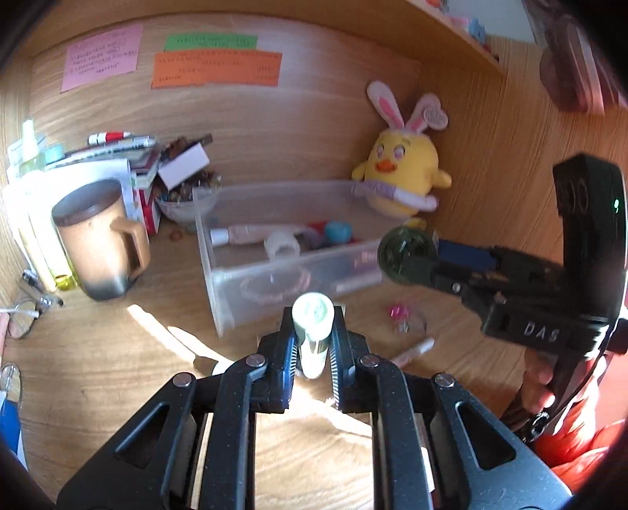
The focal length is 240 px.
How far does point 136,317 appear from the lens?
0.194m

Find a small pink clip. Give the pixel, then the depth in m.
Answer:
[398, 312], 0.264 m

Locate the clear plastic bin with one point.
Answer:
(251, 275)

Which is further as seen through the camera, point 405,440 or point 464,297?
point 464,297

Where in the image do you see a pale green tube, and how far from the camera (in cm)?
(313, 326), 9.1 cm

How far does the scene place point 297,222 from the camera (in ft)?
1.216

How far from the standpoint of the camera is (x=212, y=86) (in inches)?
11.23

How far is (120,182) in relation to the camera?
0.652 feet

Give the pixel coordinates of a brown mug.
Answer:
[98, 239]

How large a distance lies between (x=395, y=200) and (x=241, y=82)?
1.064ft

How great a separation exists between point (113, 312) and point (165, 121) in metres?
0.289

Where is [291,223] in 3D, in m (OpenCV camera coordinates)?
(-0.035, -0.046, 0.362)

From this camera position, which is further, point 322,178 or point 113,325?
point 322,178

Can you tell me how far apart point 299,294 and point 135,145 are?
0.268m

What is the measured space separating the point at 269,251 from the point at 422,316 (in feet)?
0.656

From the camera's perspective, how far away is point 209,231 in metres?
0.295

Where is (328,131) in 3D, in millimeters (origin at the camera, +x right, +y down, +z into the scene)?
(28, -238, 424)

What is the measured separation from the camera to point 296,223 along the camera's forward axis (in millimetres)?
369

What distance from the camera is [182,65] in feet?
0.785

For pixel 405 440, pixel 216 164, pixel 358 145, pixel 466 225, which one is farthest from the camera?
pixel 358 145

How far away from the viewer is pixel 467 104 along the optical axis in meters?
0.328
